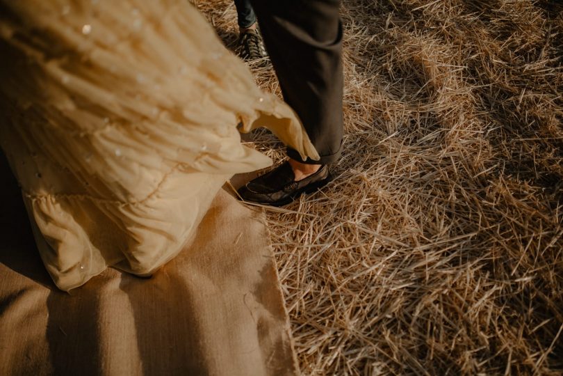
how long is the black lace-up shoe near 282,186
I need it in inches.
Somewhere around 10.6 in.
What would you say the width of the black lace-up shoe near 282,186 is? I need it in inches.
Roughly 4.4 in.
